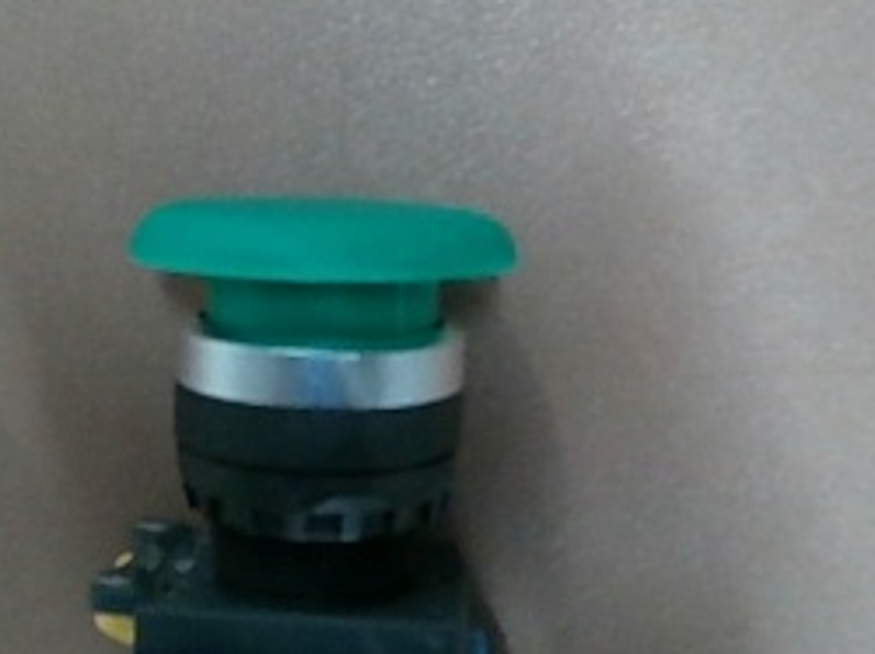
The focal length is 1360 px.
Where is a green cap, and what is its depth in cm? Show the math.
Position in the image: (302, 267)
Endpoints: (180, 274), (498, 274)
Apparent size = 498 - 180 = 318 px
True size ≈ 3.0 cm
Distance from the camera = focal length * true size / apparent size = 1360 * 3.0 / 318 = 12.8 cm
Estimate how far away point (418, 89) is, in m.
0.150
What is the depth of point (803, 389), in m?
0.151
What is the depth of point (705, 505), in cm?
15.3
